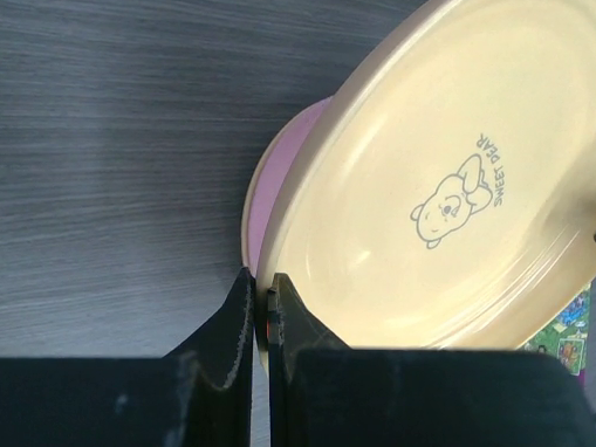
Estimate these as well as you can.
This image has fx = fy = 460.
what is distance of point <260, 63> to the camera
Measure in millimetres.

approx. 313 millimetres

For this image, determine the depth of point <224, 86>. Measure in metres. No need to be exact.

approx. 0.30 metres

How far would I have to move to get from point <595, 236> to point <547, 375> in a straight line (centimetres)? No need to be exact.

approx. 21 centimetres

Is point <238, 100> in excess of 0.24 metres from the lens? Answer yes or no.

yes

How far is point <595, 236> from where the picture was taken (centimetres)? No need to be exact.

approx. 21 centimetres

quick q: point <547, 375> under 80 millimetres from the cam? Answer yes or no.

yes

